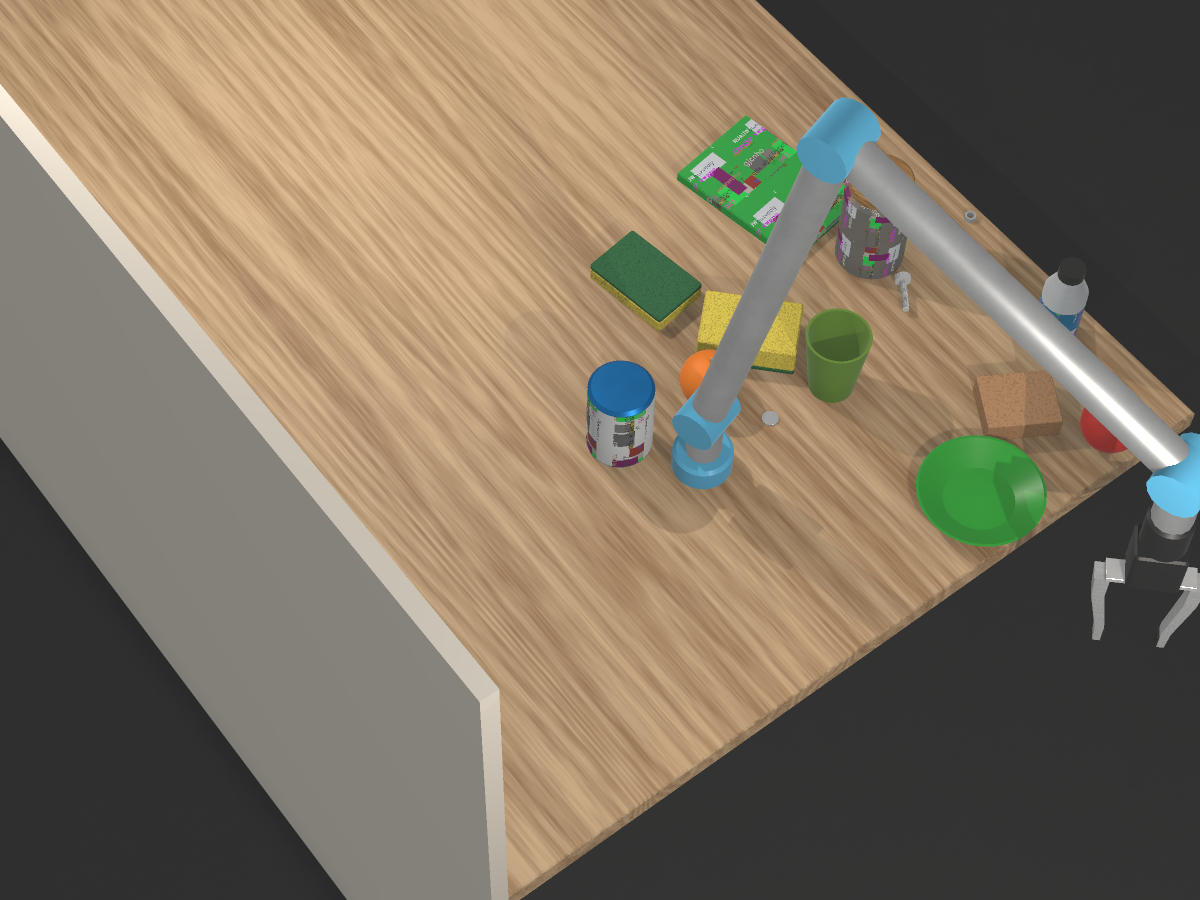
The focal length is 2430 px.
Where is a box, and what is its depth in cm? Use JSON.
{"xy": [1018, 405], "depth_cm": 271.6}
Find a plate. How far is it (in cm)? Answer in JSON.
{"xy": [981, 490], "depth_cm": 268.4}
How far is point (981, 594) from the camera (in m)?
3.320
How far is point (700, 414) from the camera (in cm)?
258.1
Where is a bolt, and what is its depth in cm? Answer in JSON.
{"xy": [903, 283], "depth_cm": 282.4}
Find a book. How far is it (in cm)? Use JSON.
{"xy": [750, 178], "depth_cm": 290.5}
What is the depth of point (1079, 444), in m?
2.724
